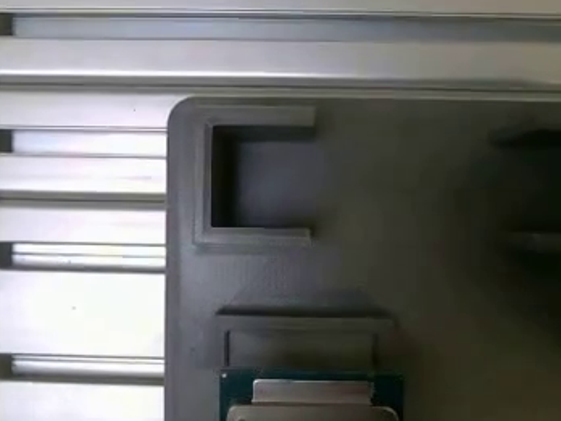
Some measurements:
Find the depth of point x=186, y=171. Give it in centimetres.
20.4
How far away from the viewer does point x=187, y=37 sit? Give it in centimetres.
21.6
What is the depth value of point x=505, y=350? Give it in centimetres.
20.7
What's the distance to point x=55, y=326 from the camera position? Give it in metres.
0.215
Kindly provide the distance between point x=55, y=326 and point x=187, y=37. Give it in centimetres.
10.9
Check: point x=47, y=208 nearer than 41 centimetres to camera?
yes
